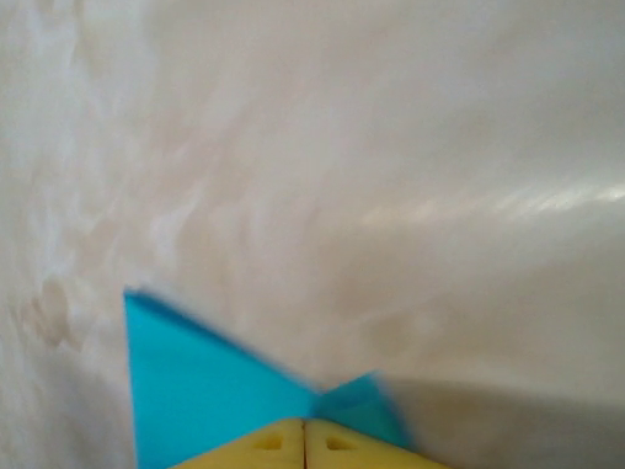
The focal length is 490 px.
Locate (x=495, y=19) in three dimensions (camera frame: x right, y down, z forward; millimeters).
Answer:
(22, -26, 60)

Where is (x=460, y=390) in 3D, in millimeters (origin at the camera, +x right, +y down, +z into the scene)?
(22, 23, 70)

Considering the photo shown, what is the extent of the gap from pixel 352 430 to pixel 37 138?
14.4 cm

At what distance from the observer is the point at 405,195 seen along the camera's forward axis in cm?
7.2

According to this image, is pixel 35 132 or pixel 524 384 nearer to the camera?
pixel 524 384

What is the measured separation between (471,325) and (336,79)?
42 mm

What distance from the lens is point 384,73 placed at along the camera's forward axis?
7.1 centimetres

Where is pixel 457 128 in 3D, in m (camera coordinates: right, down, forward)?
(0.019, -0.014, 0.065)

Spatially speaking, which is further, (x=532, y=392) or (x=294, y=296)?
(x=294, y=296)

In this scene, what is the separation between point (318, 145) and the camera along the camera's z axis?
0.081 metres

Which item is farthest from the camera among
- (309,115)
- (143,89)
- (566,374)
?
(143,89)

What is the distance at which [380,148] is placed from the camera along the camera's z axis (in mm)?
73

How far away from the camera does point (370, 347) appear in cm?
8.0

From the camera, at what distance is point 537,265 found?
6.1 cm

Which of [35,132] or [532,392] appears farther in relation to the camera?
[35,132]

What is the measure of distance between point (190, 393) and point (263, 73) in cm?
8.0

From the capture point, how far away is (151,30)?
108mm

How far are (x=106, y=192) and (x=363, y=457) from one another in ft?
0.332

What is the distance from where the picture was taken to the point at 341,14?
0.074 metres

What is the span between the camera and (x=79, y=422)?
183 millimetres

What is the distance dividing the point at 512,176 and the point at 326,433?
0.167ft

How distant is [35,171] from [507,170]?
0.164m

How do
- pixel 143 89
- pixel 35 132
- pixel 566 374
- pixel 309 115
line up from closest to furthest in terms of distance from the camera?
pixel 566 374 < pixel 309 115 < pixel 143 89 < pixel 35 132
